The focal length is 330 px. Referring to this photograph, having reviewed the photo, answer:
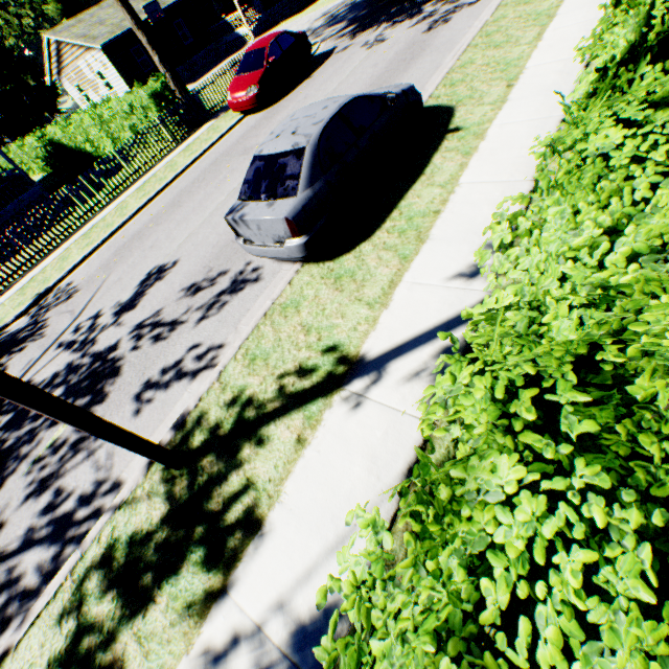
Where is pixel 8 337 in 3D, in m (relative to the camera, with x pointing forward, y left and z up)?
(9.18, 8.94, -0.07)

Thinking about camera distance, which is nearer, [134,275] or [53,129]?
[134,275]

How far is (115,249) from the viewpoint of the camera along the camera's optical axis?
33.7ft

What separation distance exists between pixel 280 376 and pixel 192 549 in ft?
6.78

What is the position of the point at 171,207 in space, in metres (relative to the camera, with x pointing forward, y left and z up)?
(10.62, 5.16, 4.03)

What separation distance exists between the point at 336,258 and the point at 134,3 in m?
38.0

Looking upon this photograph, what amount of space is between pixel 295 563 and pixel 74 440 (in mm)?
4576

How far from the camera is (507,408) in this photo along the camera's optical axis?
1.32m

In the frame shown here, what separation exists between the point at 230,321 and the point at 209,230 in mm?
3786

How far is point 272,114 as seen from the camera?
12727 mm

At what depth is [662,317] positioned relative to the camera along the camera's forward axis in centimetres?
120

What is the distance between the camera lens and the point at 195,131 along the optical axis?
15.6 meters

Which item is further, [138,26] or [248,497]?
[138,26]

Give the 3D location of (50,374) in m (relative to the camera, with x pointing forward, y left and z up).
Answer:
(7.03, 5.97, -0.85)

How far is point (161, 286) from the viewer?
7555mm

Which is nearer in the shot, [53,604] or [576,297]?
[576,297]

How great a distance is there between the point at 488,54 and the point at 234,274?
26.8ft

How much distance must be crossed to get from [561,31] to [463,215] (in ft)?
20.8

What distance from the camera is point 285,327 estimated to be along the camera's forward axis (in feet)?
16.3

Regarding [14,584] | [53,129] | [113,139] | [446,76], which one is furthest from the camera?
[53,129]

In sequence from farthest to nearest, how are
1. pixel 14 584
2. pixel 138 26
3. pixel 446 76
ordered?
pixel 138 26 > pixel 446 76 > pixel 14 584

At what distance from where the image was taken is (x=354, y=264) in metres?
5.25

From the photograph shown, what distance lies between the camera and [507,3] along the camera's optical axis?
9883 mm
